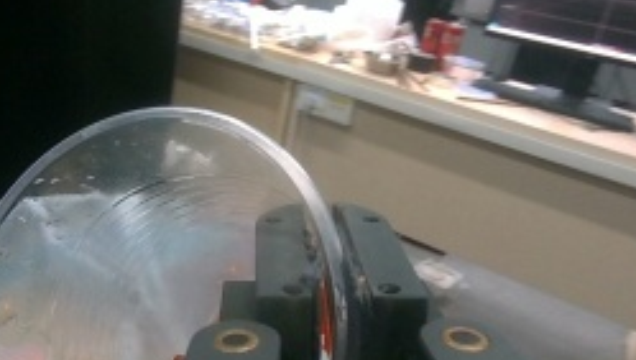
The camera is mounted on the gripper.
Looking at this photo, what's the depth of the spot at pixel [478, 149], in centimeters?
~148.6 cm
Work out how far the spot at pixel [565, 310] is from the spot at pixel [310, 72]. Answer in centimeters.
~130.3 cm
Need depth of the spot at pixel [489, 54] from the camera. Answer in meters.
~1.877 m
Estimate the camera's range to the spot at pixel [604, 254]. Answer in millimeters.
~1426 mm
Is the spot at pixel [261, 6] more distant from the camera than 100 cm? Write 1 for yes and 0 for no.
1
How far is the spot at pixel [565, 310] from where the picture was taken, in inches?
~82.3 in
